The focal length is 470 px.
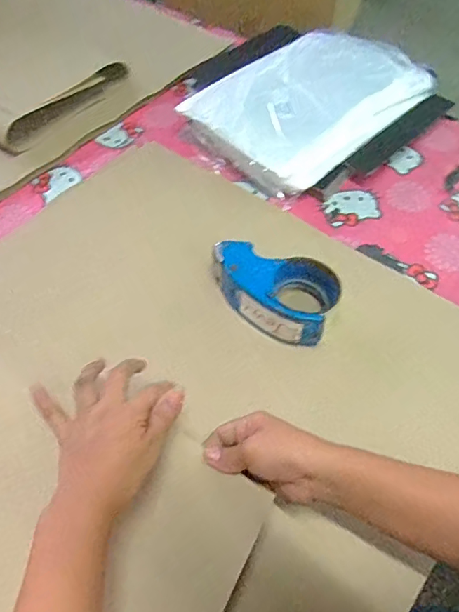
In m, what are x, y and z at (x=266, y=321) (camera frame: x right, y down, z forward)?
(0.041, 0.017, 0.531)

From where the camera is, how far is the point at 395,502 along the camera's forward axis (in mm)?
361

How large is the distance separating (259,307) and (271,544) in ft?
0.769

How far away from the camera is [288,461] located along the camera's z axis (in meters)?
0.384

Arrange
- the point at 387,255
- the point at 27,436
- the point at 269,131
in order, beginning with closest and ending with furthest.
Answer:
the point at 27,436 → the point at 387,255 → the point at 269,131

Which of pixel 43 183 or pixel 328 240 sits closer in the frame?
pixel 328 240

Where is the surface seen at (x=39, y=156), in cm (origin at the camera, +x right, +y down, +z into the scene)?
(-29.8, -23.4, 74.2)

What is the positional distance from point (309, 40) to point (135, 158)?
368 millimetres

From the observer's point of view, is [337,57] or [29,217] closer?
[29,217]

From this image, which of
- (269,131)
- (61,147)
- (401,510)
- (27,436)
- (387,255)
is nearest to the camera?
(401,510)

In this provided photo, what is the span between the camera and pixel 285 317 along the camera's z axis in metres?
0.512

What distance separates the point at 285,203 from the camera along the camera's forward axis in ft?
2.185

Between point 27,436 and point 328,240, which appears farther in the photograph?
point 328,240

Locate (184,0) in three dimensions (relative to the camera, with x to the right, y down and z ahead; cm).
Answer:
(-11.1, -76.0, 117.6)

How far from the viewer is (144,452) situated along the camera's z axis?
0.368m

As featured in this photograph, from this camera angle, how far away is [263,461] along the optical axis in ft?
1.275

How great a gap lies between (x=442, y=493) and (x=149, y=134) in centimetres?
65.8

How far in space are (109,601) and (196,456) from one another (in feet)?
0.414

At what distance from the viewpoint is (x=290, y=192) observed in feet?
2.191

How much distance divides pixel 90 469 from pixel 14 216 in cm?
45.0

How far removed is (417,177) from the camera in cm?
72.0

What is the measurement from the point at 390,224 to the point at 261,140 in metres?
0.218

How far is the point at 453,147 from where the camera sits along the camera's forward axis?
0.750m
